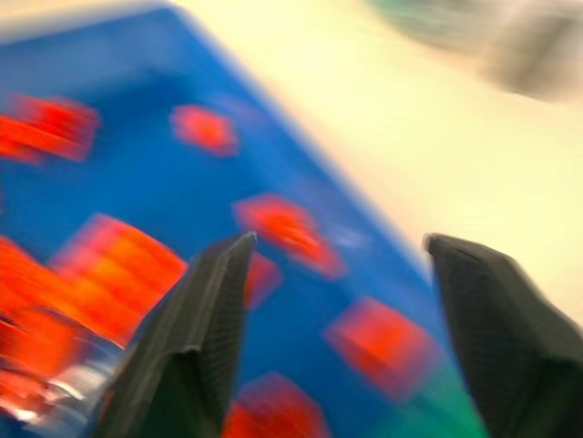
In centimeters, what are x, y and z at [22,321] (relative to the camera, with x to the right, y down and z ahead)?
(-13.5, 5.3, 18.2)

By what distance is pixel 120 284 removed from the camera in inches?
7.70

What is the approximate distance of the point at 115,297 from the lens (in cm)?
19.2

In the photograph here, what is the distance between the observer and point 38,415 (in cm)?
16.4

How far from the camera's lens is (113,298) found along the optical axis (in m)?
0.192

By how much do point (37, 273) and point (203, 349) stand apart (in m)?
0.183

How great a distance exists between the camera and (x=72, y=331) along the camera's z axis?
0.182 meters

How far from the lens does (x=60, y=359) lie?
175 millimetres

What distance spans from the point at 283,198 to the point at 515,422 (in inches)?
7.70

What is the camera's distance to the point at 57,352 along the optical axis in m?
0.176

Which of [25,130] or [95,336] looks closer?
[95,336]

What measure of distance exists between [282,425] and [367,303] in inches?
3.03

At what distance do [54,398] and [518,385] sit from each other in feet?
0.626

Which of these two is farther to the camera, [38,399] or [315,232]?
[315,232]

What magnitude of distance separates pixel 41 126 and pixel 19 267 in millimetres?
112

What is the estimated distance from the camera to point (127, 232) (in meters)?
0.211

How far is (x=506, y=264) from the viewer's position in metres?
0.076

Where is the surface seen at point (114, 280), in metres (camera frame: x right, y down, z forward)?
(-0.095, 0.034, 0.196)

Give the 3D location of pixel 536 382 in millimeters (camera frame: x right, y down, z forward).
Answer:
(44, 29, 62)

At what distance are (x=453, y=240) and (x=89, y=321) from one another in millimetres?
179
